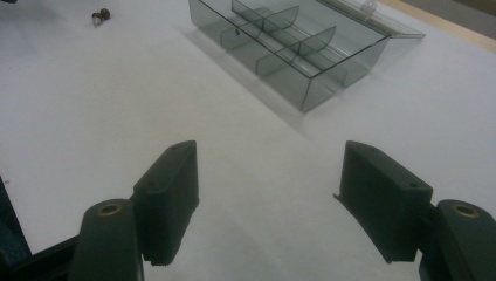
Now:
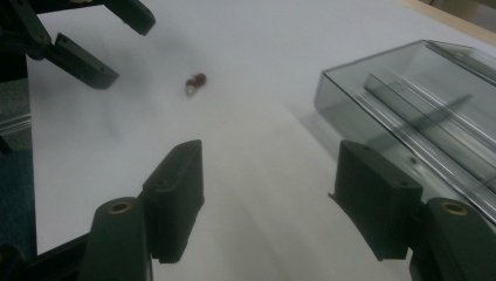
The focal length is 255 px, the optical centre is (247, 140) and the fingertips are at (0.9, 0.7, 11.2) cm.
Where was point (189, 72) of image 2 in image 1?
[94, 7]
